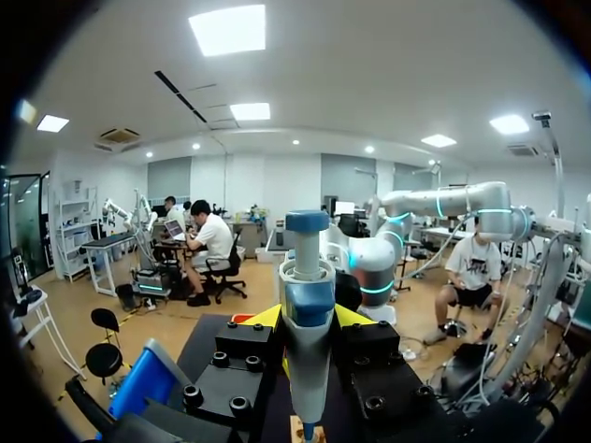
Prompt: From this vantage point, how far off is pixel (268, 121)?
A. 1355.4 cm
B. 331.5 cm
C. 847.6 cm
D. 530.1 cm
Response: B

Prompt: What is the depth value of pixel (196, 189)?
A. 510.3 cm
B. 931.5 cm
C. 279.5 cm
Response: A

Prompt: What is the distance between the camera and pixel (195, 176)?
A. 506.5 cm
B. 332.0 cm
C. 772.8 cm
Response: A

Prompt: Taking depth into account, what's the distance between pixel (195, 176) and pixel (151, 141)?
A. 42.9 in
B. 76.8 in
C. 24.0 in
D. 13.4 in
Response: B

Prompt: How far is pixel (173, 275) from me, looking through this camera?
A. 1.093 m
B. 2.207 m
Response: B

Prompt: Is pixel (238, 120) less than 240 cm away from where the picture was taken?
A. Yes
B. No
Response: B

